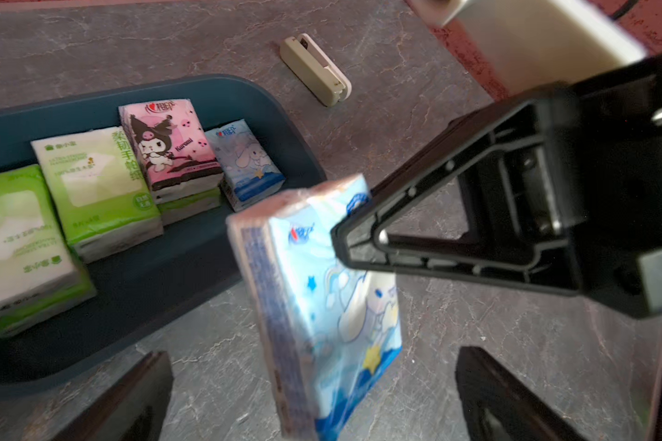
How far must the end effector move forward until its tips are level with the dark teal storage box at (153, 281)?
~12.1 cm
Lateral shift needed to align the end effector with the dark teal storage box at (153, 281)?
Left: 12.3 cm
Give the vertical distance between the gripper's pointing direction and the blue packet at (328, 324) in the hand-mounted camera view.
Up: 0.7 cm
Compute the depth of the blue packet at (328, 324) in camera coordinates.
~10.0 cm
